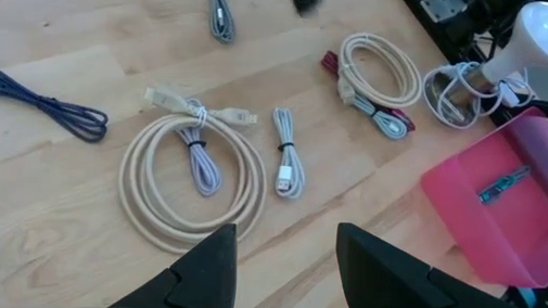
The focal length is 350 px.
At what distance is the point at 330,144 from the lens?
46.7 cm

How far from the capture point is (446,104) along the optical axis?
572mm

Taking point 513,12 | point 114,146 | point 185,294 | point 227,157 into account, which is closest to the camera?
point 185,294

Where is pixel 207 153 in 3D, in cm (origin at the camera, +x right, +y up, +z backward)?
(-7.4, 0.0, -38.6)

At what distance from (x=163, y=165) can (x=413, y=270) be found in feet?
1.059

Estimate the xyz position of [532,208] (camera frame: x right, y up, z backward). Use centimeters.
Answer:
(41.1, -8.8, -57.5)

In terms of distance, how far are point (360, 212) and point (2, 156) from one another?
0.389 meters

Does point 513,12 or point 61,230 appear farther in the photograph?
point 513,12

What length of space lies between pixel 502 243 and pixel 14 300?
0.515m

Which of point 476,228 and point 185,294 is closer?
point 185,294

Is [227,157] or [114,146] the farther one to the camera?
[227,157]

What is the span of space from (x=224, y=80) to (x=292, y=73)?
0.103 meters

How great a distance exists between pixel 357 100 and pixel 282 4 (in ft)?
0.610

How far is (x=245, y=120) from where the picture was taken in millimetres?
392

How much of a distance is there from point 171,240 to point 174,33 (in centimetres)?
25.8

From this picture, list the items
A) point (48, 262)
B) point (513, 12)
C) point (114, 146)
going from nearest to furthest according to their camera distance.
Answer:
point (48, 262), point (114, 146), point (513, 12)

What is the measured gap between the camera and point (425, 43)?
0.651 meters

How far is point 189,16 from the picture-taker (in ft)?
1.503

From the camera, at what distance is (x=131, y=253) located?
0.316 m

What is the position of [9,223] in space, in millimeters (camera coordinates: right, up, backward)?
(-229, -60, -285)

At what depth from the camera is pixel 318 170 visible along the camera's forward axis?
1.451ft

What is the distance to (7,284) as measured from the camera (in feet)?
0.876

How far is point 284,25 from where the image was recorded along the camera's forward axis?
1.718 ft
